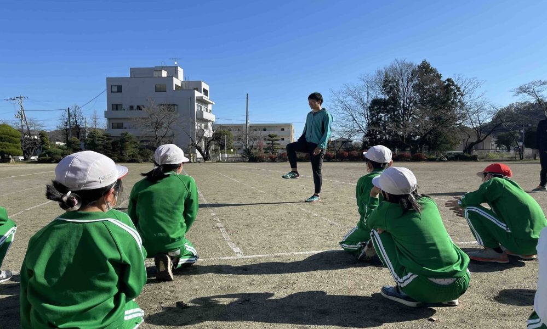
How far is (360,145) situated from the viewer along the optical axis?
149ft

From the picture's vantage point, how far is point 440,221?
271 centimetres

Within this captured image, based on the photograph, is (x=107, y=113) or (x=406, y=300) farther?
(x=107, y=113)

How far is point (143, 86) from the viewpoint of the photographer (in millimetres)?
53426

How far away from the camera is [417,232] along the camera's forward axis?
2.50 m

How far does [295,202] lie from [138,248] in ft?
19.7

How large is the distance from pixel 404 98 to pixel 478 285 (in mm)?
42975

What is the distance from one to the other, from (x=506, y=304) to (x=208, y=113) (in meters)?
58.4

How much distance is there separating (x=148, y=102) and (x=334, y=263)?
2065 inches

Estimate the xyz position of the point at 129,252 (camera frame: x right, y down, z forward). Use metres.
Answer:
(-0.75, 0.45, 1.83)

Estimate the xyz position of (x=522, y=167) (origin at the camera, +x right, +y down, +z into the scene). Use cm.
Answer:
(1538, 17, 2186)

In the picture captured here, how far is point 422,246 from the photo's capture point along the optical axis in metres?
2.47

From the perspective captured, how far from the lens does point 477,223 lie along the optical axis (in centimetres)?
360

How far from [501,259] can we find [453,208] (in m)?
0.65

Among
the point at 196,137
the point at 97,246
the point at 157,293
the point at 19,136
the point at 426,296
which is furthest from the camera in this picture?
the point at 196,137

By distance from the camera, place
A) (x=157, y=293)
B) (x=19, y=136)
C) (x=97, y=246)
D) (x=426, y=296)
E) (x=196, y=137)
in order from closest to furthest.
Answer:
(x=97, y=246) < (x=426, y=296) < (x=157, y=293) < (x=19, y=136) < (x=196, y=137)

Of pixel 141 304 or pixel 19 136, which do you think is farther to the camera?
pixel 19 136

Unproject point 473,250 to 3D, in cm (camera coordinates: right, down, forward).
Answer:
(223, 96, 395)

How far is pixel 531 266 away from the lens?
343 cm

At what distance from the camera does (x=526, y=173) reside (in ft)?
52.0

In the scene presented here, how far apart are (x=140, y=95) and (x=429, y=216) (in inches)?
2205

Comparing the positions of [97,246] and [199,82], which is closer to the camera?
[97,246]

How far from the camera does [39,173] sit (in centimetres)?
1872
